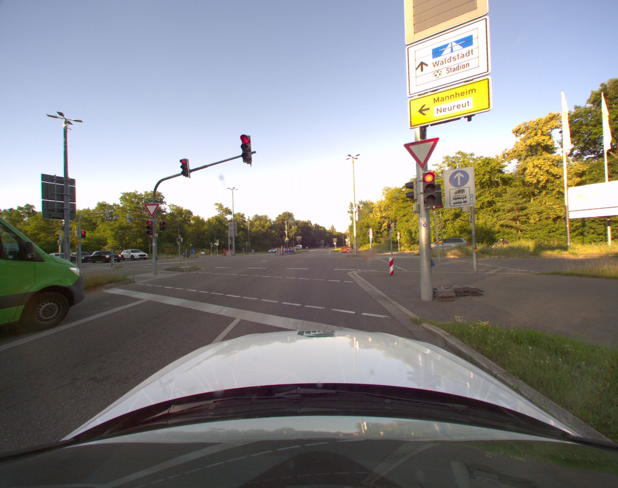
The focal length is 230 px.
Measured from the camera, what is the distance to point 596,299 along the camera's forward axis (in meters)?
5.08

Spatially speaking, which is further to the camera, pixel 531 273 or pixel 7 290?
pixel 531 273

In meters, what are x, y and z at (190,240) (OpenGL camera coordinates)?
(-35.51, 0.54, -66.63)

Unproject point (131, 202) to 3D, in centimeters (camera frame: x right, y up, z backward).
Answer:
(-5008, 1094, -6362)

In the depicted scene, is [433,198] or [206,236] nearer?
[433,198]

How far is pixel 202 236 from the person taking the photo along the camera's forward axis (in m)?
67.4

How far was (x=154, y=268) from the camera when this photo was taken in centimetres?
1868

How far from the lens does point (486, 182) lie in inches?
1643

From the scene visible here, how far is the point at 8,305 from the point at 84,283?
1290 millimetres

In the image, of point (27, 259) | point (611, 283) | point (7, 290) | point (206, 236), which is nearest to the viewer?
point (7, 290)

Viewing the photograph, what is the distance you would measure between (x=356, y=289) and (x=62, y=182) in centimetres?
3095

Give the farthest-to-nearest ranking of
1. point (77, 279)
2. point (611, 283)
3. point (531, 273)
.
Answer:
1. point (531, 273)
2. point (611, 283)
3. point (77, 279)

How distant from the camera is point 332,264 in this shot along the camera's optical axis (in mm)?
16049

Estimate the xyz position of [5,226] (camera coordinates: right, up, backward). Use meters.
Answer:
(-6.17, 0.33, -4.63)

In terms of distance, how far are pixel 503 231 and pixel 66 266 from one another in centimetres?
4424

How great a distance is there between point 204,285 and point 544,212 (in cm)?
4442

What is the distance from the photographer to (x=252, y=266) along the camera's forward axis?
16.3 metres

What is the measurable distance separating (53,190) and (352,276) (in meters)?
29.5

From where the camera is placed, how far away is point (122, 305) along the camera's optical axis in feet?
20.0

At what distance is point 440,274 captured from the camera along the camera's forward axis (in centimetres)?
982

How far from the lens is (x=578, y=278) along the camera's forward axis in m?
7.73

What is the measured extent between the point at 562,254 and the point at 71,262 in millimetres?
22944

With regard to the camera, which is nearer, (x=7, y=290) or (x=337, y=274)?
(x=7, y=290)
